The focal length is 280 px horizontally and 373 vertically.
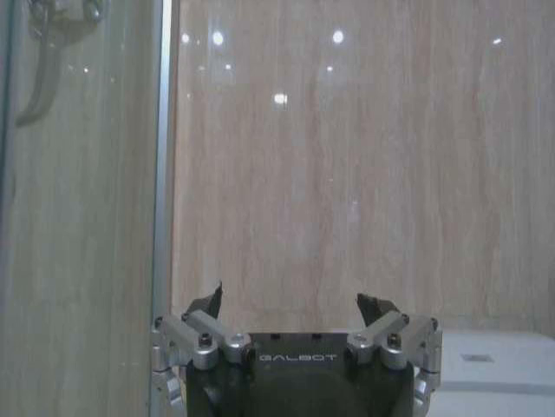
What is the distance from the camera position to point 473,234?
67.1cm

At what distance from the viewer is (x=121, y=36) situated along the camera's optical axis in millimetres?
717

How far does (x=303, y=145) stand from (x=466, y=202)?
40.7 centimetres

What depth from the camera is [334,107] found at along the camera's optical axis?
2.359 feet

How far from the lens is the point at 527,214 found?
2.172 feet

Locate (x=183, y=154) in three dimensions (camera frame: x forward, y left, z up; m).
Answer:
(0.707, 0.238, 0.113)

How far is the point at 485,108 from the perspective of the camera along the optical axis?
0.694m

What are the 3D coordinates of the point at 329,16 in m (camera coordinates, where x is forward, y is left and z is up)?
(0.736, -0.133, 0.388)

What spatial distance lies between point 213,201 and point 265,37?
0.347m

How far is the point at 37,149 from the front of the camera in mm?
699

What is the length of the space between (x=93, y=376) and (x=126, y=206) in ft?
0.948

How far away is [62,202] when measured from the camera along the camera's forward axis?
684 mm

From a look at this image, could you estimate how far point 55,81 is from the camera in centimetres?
71.4

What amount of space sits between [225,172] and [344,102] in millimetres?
332

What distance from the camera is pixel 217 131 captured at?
71.5cm

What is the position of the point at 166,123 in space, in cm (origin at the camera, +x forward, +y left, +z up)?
(67.8, 27.0, 16.3)

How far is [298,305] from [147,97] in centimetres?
52.6

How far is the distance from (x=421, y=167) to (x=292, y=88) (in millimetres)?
354
